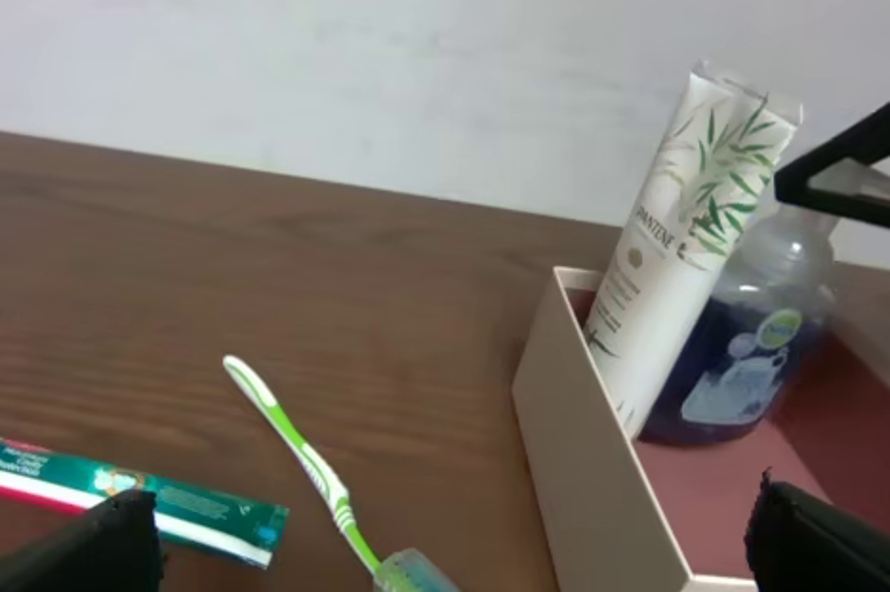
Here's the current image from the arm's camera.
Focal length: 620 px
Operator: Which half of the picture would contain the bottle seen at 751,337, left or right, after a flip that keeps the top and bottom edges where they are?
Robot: left
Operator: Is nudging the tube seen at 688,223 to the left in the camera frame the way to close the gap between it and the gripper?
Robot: yes
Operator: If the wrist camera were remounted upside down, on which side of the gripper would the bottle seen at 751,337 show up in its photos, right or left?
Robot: left
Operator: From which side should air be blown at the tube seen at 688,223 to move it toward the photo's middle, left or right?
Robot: right
